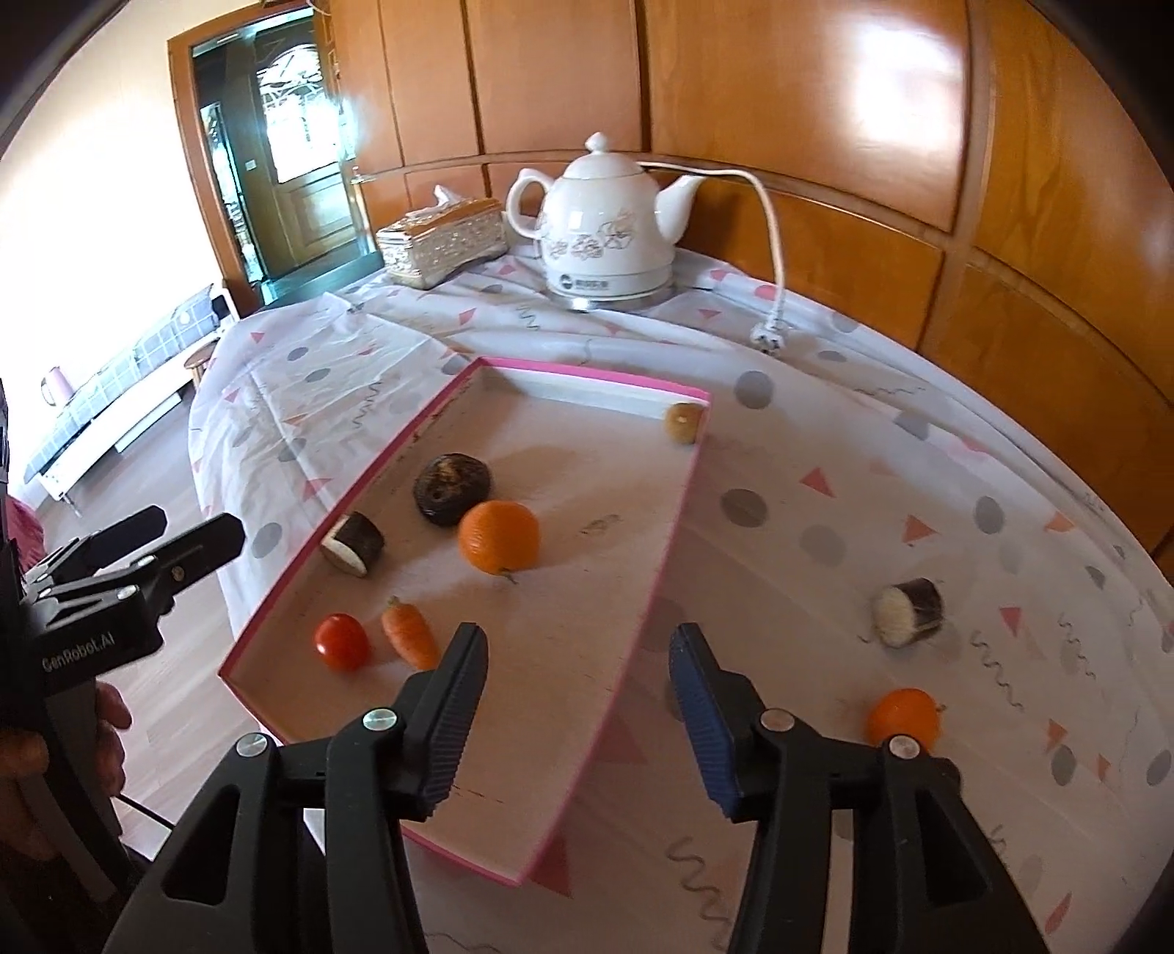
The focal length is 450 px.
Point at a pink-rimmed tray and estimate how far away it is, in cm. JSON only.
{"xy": [577, 445], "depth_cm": 30.1}
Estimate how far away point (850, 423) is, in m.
0.291
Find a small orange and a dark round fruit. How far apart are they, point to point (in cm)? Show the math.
Small orange: at (499, 538), depth ≈ 21.4 cm
Dark round fruit: at (454, 481), depth ≈ 25.3 cm
Gap in the image plane ≈ 4.5 cm
Depth gap = 25.3 - 21.4 = 3.9 cm
Straight-line distance = √(gap in the image plane² + depth gap²) = √(4.5² + 3.9²) = 6.0 cm
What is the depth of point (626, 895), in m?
0.134
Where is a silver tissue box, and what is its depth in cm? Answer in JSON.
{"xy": [425, 246], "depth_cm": 52.1}
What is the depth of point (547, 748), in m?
0.177
